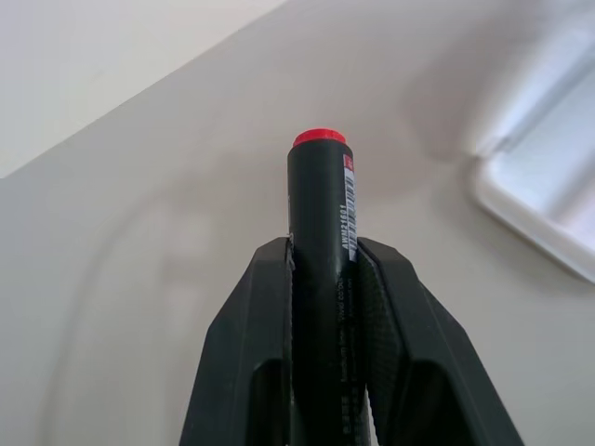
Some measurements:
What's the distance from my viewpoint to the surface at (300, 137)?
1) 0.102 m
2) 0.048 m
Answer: 1) 0.102 m
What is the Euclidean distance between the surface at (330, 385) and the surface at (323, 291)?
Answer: 0.020 m.
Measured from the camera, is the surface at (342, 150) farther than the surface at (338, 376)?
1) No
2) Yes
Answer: 2) Yes
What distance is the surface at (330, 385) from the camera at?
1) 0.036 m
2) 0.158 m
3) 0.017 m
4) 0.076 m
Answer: 4) 0.076 m
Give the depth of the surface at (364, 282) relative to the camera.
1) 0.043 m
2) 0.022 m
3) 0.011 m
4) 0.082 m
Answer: 4) 0.082 m
